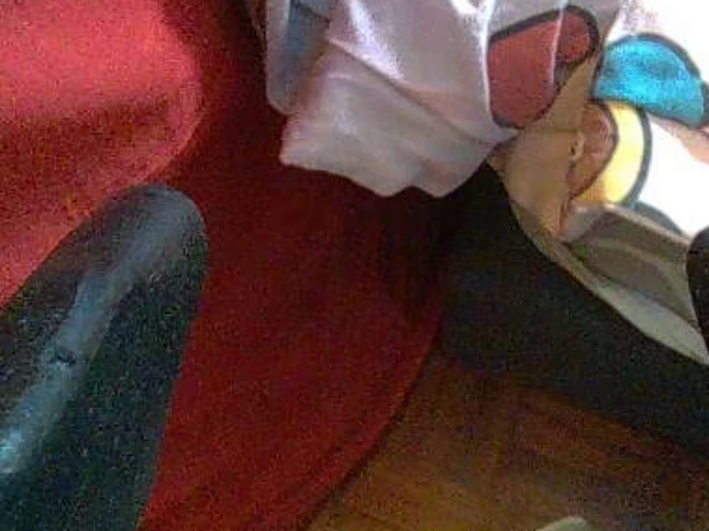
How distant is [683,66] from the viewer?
0.274 meters

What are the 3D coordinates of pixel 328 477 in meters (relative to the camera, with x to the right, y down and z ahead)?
(-0.021, 0.165, 0.607)

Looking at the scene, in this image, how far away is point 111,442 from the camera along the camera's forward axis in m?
0.073

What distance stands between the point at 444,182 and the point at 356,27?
9.2 cm

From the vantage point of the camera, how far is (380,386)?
612 millimetres

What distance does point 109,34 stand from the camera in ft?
0.711

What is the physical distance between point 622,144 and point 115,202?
22.5 centimetres

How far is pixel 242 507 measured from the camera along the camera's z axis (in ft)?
1.710

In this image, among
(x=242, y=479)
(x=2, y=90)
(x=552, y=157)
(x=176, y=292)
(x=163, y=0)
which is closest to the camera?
(x=176, y=292)

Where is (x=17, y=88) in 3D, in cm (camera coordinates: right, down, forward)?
(-8.3, -4.4, 18.6)

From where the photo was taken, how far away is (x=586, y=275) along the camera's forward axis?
437 mm

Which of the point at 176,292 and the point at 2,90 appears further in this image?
the point at 2,90

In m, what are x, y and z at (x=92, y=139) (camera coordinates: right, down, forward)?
(-0.080, -0.039, 0.231)

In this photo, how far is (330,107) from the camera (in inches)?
11.29

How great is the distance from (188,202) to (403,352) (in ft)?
1.752

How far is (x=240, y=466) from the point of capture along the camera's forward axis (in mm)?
492

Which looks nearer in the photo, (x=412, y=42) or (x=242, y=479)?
(x=412, y=42)

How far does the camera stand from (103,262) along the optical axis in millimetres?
76

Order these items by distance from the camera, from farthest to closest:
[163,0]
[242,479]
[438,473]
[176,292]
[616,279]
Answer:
[438,473] > [242,479] > [616,279] > [163,0] > [176,292]

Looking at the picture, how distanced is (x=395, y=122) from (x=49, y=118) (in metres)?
0.135

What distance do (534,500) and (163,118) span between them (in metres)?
0.503

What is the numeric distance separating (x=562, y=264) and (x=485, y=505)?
0.277 m

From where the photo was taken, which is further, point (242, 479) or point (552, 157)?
point (242, 479)
